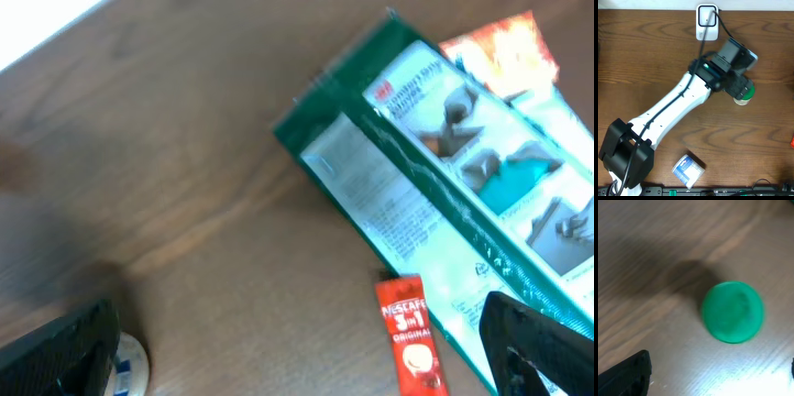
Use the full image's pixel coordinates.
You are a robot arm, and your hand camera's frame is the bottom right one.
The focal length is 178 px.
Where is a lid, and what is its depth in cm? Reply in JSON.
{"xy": [732, 311], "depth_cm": 17.5}
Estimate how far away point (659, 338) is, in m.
0.248
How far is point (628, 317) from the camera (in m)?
0.247
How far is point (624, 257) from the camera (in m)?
0.256
